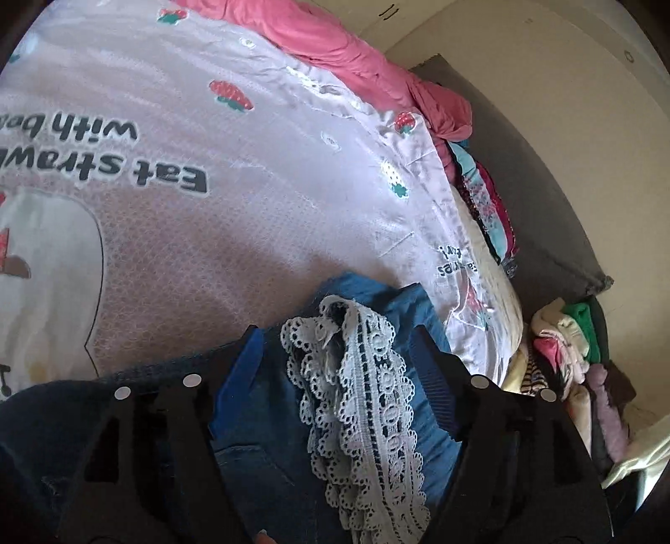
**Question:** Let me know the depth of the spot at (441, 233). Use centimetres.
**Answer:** 44.2cm

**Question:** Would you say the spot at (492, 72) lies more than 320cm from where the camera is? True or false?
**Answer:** False

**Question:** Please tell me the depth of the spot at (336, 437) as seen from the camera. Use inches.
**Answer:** 4.1in

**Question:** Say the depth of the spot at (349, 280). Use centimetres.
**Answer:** 18.3cm

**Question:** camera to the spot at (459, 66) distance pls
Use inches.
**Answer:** 62.6in

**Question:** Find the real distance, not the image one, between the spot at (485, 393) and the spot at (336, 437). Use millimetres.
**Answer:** 75mm

